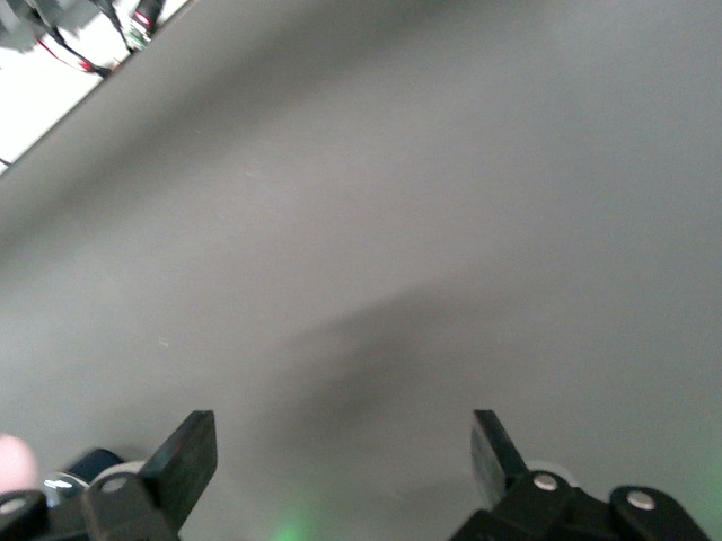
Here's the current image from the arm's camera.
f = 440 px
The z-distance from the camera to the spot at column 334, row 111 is 23.9 in.
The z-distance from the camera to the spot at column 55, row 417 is 40.1 in.
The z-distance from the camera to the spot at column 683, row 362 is 22.4 in.
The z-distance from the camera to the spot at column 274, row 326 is 29.4 in.
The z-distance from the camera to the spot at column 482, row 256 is 23.8 in.
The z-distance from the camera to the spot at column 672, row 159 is 19.9 in.
